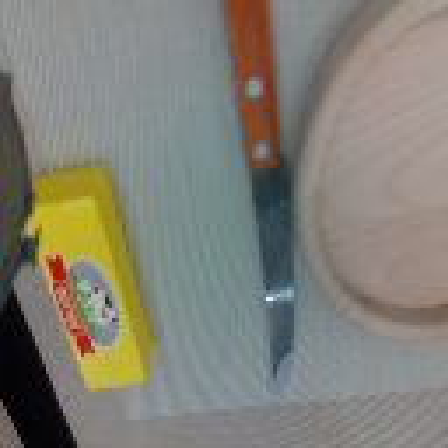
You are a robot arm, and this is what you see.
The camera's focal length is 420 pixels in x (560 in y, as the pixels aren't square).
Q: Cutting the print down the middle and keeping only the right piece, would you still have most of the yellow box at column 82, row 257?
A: No.
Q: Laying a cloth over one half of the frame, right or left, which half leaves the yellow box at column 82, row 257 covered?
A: Left.
